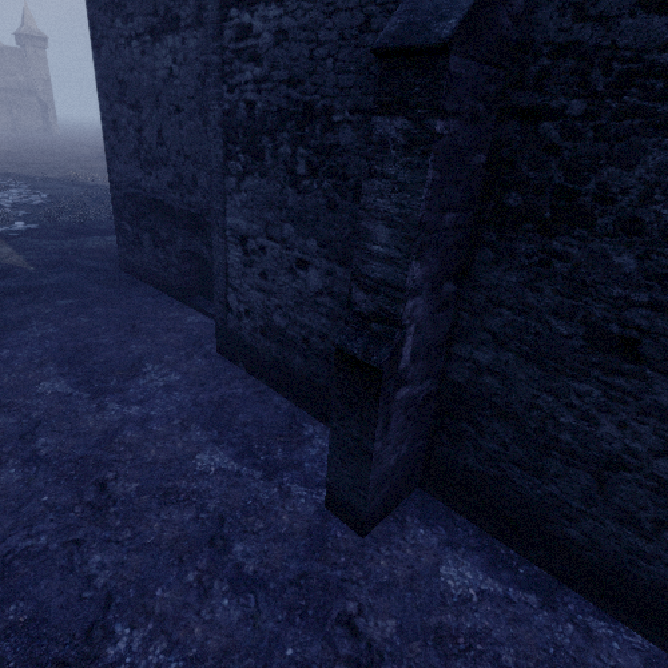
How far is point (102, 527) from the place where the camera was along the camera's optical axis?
188 inches

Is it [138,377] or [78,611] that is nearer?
[78,611]

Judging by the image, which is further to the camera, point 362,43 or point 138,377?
point 138,377

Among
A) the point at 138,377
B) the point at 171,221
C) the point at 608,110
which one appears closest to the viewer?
the point at 608,110

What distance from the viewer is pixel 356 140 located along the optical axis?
481cm

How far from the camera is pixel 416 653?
12.8 ft

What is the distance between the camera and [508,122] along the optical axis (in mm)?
3673

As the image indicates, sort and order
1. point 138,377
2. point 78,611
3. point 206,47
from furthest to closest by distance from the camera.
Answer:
1. point 138,377
2. point 206,47
3. point 78,611

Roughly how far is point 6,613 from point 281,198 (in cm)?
533

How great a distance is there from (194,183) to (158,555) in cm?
684

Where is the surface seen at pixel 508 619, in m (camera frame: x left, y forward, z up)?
(-1.67, 4.23, -2.72)

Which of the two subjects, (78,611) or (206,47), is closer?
(78,611)

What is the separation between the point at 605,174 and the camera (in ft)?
10.9

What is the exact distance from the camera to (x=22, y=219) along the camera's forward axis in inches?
668

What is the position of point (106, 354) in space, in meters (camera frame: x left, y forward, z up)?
(4.30, 8.06, -0.37)

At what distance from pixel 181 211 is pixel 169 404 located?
4593mm

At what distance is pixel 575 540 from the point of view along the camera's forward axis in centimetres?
437

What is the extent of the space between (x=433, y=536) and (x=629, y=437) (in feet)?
7.76

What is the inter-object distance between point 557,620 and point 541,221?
12.5ft

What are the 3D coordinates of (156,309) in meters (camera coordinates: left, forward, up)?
(4.20, 10.09, 0.61)

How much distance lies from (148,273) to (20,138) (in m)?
69.1

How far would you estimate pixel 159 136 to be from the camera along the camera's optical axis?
29.4ft

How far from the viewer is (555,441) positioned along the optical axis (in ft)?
13.8
